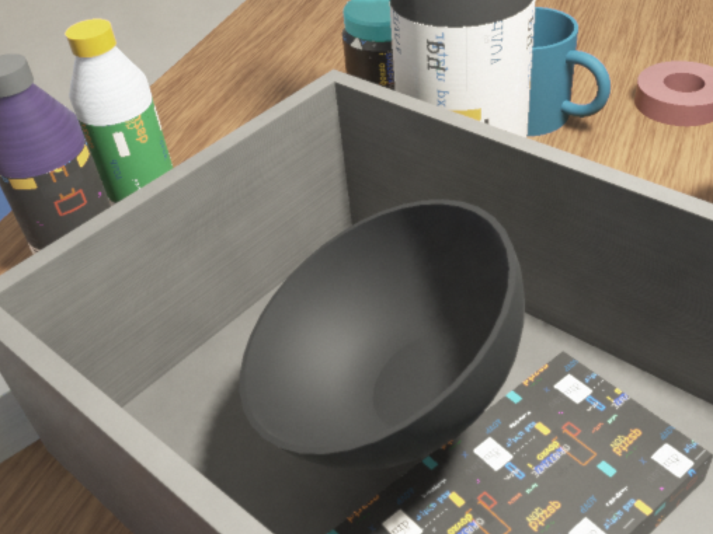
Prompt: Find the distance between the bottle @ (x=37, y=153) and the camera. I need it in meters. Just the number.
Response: 0.488

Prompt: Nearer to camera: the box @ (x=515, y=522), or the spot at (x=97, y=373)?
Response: box @ (x=515, y=522)

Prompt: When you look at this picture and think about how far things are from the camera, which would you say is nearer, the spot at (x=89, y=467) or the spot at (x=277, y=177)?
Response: spot at (x=89, y=467)

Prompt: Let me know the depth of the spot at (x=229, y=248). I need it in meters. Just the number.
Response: 0.479

